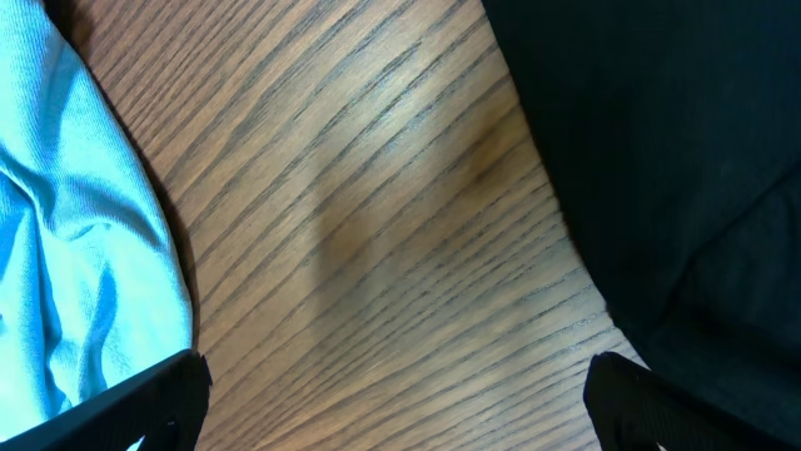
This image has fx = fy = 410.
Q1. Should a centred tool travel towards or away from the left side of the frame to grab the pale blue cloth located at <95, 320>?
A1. towards

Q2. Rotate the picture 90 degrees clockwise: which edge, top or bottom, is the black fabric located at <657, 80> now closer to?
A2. bottom

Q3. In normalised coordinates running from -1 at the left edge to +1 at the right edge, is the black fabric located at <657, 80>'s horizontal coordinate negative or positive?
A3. positive

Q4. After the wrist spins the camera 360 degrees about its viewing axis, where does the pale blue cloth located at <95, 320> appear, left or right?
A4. left

